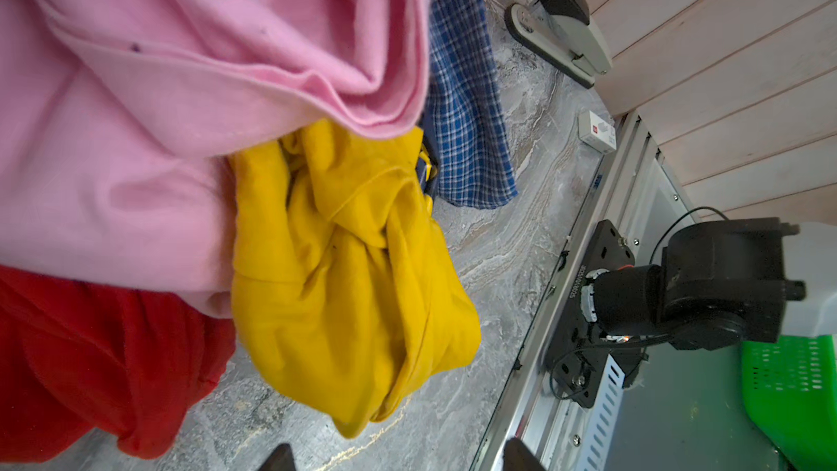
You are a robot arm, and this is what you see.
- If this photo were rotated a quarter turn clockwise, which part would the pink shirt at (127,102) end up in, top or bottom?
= top
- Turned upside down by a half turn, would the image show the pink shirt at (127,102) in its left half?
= no
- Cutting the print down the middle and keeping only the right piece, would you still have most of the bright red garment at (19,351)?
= no
